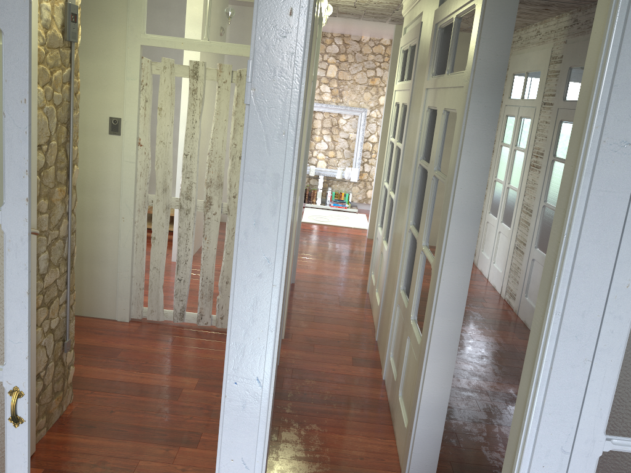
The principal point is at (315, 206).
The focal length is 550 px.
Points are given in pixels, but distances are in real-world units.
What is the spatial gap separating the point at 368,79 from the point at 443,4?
6.25 m

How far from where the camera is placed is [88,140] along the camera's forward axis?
4154 mm

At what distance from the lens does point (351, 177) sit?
30.9 feet

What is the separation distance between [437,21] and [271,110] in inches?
98.2

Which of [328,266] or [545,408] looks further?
[328,266]

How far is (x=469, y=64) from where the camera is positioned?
2.47 metres

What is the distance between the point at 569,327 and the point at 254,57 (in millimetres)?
1004

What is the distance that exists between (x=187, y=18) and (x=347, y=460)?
4360 millimetres

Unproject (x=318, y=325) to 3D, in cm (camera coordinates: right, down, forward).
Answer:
(2, 105, 477)

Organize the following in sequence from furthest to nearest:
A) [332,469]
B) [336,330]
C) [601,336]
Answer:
[336,330] > [332,469] > [601,336]

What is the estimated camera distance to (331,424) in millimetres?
3368

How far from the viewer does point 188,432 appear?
313cm

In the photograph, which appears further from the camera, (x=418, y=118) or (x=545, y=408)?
(x=418, y=118)

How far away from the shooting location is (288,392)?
3.67m

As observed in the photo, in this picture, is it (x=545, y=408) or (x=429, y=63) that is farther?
(x=429, y=63)

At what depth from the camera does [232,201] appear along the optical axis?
4251 millimetres

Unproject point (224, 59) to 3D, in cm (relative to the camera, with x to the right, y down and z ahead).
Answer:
(-124, -201, 746)

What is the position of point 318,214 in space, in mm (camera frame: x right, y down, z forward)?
(56, 133, 9077)

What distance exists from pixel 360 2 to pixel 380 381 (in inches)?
159

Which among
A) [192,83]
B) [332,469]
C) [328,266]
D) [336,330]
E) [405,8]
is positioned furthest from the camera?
[328,266]

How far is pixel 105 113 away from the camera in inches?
162

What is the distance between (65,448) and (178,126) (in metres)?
5.38

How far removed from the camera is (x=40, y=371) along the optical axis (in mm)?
2866
